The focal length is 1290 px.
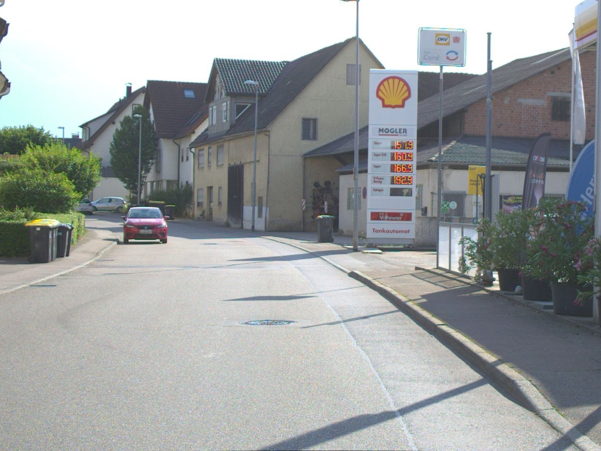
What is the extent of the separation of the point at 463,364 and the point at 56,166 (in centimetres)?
4105

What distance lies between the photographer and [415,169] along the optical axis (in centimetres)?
4473

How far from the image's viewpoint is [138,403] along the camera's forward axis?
1009 centimetres

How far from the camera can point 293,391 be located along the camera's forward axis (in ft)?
34.9

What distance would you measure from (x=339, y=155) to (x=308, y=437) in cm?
6418

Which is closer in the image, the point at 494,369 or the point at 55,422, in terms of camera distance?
the point at 55,422

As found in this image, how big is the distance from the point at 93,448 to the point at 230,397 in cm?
243

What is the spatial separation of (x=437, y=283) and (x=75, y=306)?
6.98 meters

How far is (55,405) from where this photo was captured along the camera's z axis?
9933mm

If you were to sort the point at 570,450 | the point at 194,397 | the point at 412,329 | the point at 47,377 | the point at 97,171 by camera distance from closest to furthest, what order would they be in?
the point at 570,450
the point at 194,397
the point at 47,377
the point at 412,329
the point at 97,171

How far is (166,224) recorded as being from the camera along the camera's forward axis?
5095cm

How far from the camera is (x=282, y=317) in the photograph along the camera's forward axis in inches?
695

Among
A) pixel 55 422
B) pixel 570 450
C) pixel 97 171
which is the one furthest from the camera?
pixel 97 171

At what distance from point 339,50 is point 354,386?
66026 millimetres

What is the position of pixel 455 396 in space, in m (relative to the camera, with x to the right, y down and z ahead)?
(1.26, 1.38, 10.48)

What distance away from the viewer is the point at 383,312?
18483 millimetres

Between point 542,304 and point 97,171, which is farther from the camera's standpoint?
point 97,171

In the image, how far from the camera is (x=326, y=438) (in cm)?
847

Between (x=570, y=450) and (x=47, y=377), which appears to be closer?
(x=570, y=450)

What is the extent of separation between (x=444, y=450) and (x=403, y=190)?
36.8 meters

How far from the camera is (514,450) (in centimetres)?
812

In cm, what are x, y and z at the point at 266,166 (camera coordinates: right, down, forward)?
(-199, -343, 7528)

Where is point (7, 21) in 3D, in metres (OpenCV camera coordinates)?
(-8.84, -6.10, 38.86)
